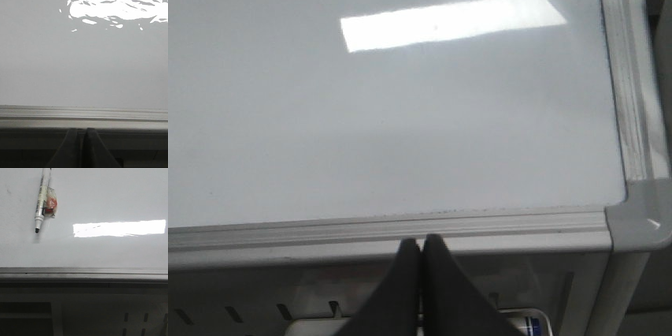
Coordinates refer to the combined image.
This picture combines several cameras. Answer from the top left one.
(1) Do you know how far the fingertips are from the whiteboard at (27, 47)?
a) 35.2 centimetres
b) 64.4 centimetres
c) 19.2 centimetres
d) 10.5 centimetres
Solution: d
